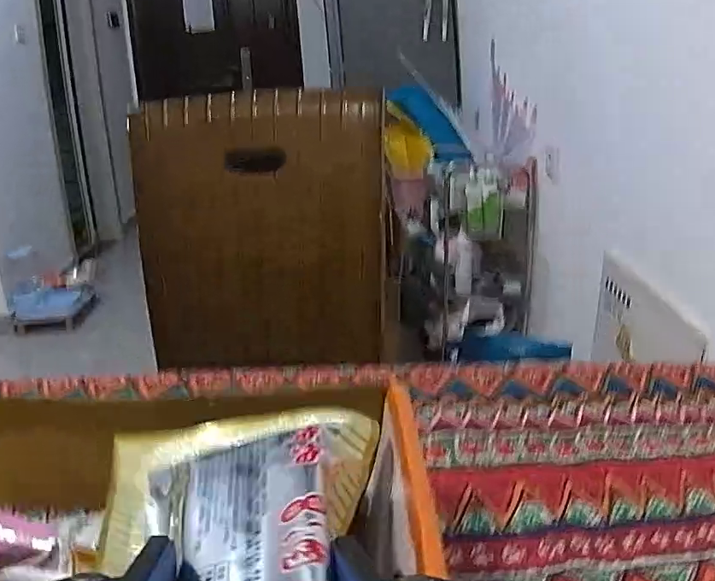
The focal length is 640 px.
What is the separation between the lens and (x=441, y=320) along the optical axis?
6.254 feet

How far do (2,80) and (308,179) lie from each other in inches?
88.18

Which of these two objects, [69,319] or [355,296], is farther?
[69,319]

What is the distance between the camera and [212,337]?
981mm

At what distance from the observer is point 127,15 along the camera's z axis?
13.257 feet

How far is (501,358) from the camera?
150.9cm

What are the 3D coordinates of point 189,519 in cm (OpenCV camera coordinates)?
(-4.0, 5.5, 14.2)

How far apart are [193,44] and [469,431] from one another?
4397 millimetres

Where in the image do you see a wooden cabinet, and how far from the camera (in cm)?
(260,231), 94.8 cm

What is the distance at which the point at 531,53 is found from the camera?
1650 mm

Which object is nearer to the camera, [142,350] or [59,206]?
[142,350]

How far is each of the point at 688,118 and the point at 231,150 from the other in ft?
2.371

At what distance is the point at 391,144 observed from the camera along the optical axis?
240.1cm

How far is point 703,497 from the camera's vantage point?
0.275 m

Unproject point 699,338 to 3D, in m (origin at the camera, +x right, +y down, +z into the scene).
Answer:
(0.526, 0.051, 0.872)

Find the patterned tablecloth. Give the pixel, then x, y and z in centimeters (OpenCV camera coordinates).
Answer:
(635, 470), at (14.9, 8.6, 30.1)

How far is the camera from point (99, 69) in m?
3.658

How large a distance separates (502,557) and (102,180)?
154.21 inches
